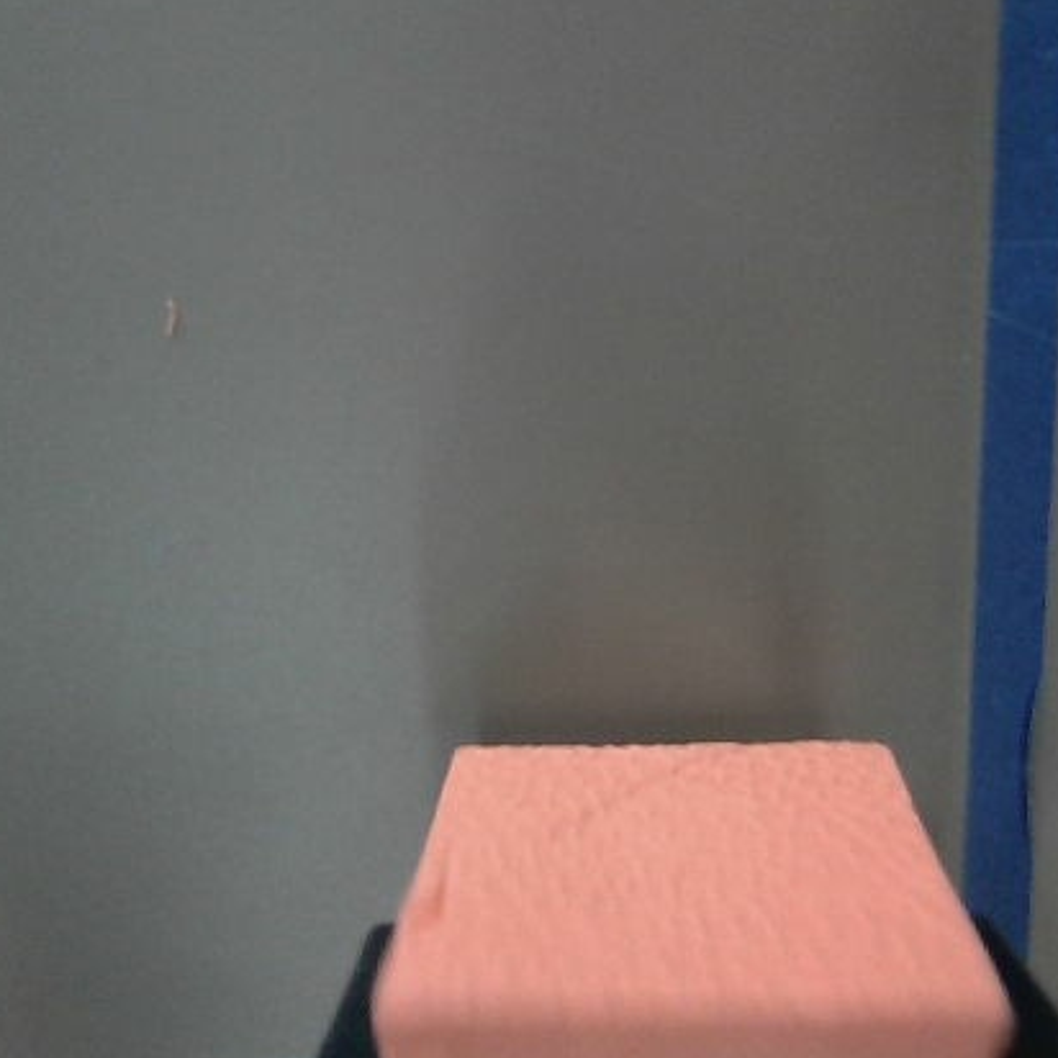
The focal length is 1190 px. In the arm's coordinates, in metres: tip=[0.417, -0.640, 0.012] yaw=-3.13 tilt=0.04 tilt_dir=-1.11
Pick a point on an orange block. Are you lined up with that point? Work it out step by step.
Orange block: pixel (671, 953)
Going straight down, the gripper lands at: (672, 940)
Offset right in the image ≈ -0.002 m
Offset up in the image ≈ 0.020 m
Image right, in the arm's axes = (cos(yaw), sin(yaw)) = (cos(-3.13), sin(-3.13)) = (-1.000, -0.012)
Image up, in the arm's axes = (-sin(yaw), cos(yaw)) = (0.012, -1.000)
Move = offset right × image right + offset up × image up = -0.002 × (-1.000, -0.012) + 0.020 × (0.012, -1.000) = (0.002, -0.020) m
Goal = tip + move = (0.417, -0.640) + (0.002, -0.020) = (0.419, -0.660) m
Distance to move = √(0.002² + (-0.020)²) = 0.02010 m
Lined up (within 0.02 m)? 0.02010 ≥ 0.02, so no
